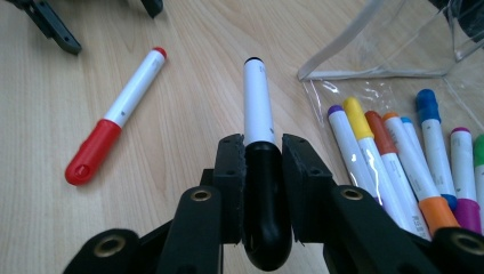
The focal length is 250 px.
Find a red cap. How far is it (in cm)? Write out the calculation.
Pixel: (81, 169)
Edges: (72, 183), (112, 122)
Size in the image = √((112 − 72)² + (183 − 122)²) = 73 px
True size ≈ 4.7 cm
Distance from the camera = focal length × true size / size in the image = 250 × 4.7 / 73 = 16.1 cm
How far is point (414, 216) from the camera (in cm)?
18.2
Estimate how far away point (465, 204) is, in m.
0.20
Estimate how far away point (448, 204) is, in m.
0.18
